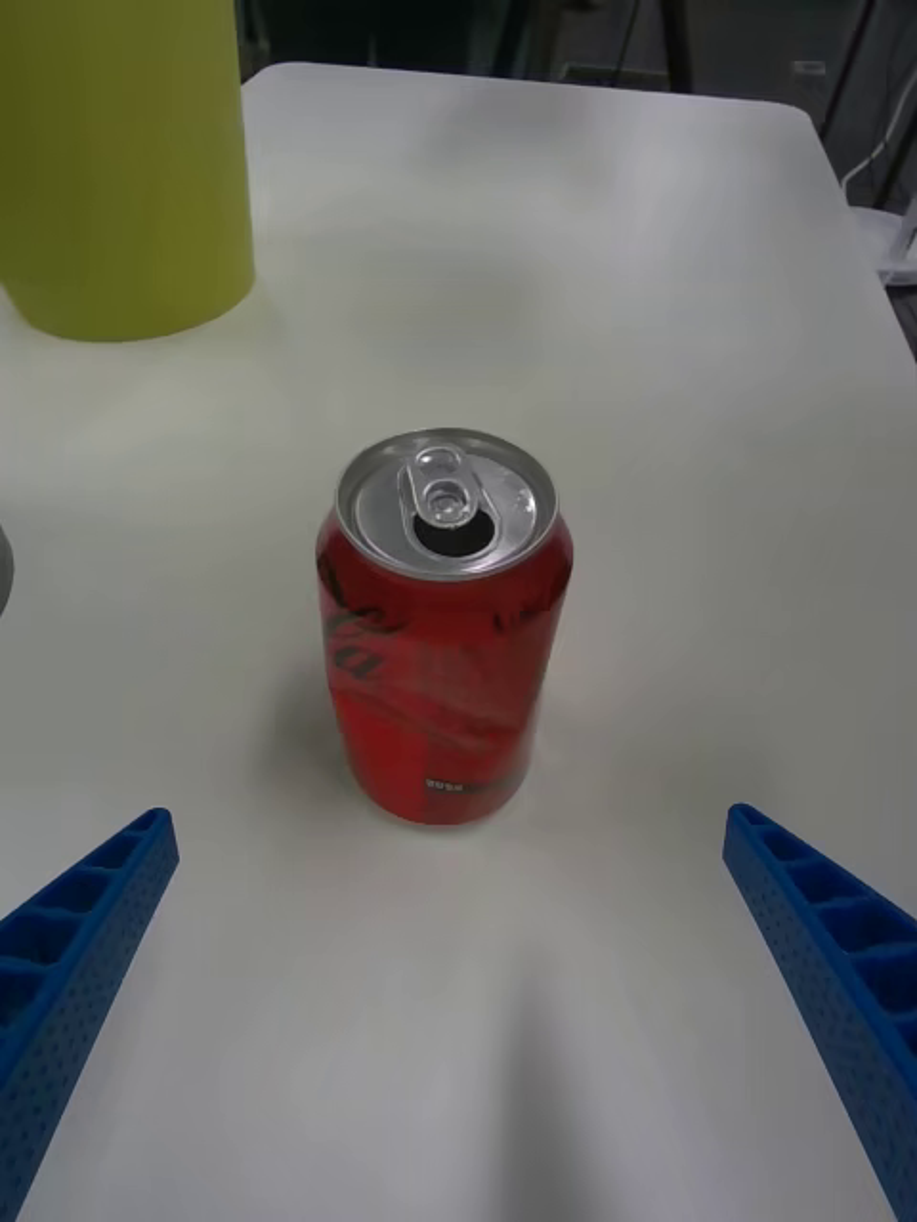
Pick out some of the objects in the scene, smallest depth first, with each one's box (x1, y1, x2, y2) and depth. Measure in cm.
1. red soda can: [317, 430, 573, 825], 17.5 cm
2. yellow-green container: [0, 0, 254, 340], 39.7 cm

